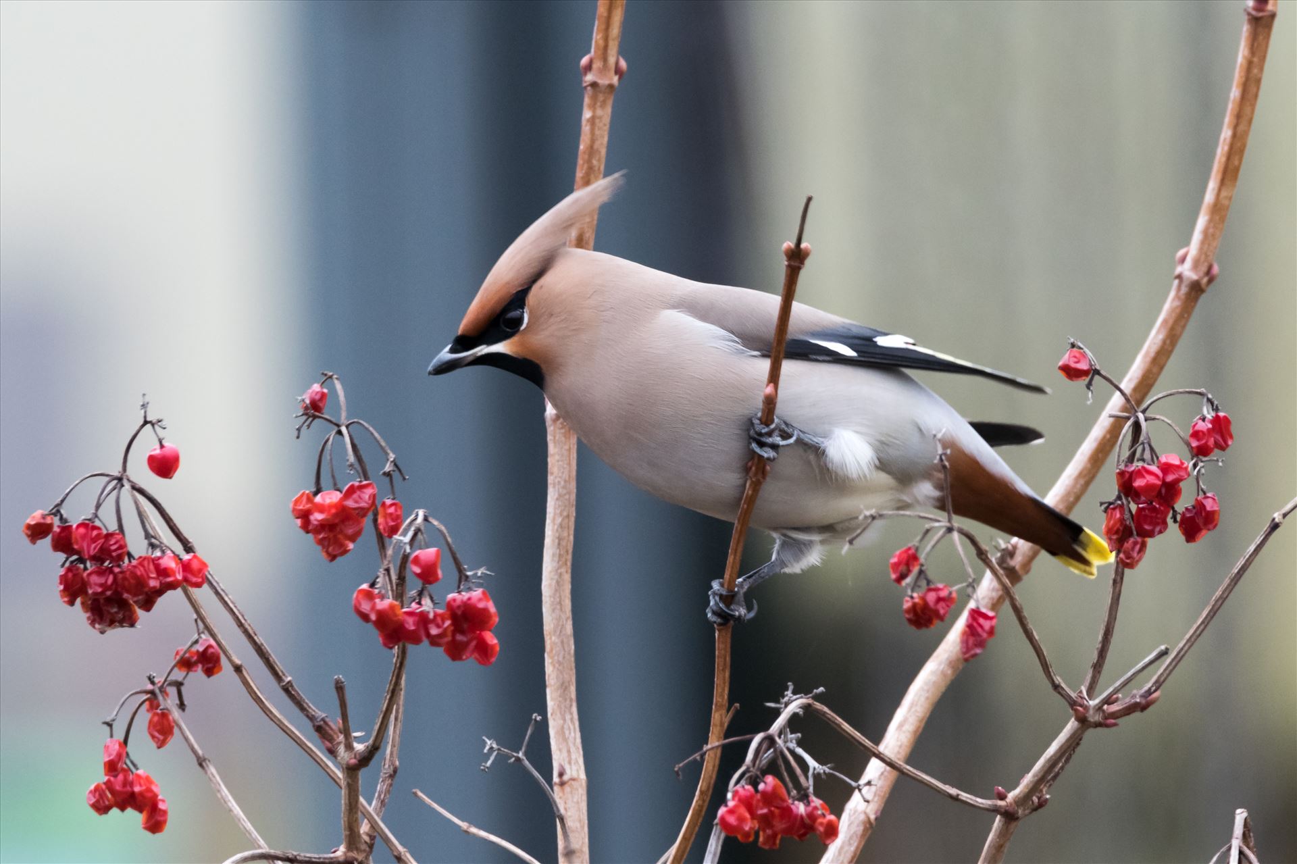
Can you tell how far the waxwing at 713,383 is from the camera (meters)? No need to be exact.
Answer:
0.56m.
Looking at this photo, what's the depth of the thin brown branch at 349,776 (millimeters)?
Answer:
428mm.
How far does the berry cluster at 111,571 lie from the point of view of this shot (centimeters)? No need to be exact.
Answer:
46cm.
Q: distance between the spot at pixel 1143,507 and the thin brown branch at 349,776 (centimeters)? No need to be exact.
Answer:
21cm.
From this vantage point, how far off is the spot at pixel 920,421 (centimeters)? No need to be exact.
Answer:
60cm.
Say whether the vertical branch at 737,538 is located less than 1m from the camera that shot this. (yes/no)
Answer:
Yes.
